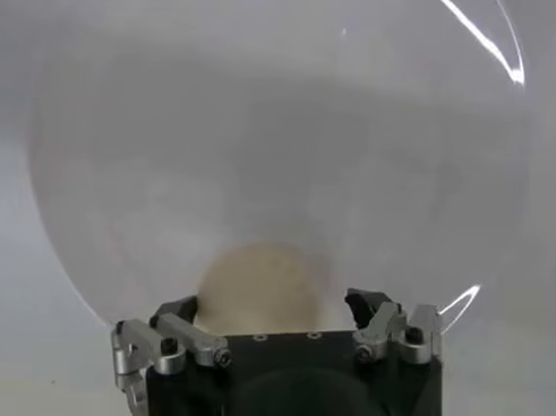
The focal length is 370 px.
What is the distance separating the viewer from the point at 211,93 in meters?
0.239

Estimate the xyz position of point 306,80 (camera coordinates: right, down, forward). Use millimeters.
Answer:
(18, -83, 247)

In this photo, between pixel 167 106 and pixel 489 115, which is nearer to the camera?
pixel 167 106

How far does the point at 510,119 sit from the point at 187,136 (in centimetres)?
21.8

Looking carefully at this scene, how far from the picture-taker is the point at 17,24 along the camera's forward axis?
22.5 cm

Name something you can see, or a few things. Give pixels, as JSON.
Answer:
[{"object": "baozi", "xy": [263, 283]}]

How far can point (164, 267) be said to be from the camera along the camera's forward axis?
9.41 inches

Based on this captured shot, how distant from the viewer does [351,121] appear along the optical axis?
0.828 feet

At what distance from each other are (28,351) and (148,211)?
0.124 metres

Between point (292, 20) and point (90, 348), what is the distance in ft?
0.829

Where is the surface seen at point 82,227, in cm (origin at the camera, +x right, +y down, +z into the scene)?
(-12.6, 1.3, 23.1)

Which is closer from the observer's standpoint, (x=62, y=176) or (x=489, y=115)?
(x=62, y=176)

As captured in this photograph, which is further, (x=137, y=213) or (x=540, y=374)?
(x=540, y=374)

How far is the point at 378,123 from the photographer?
0.255 m

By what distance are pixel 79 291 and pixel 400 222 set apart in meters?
0.218

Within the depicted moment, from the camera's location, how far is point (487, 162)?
0.264 metres

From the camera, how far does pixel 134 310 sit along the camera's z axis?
0.237m

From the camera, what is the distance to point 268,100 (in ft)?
0.803
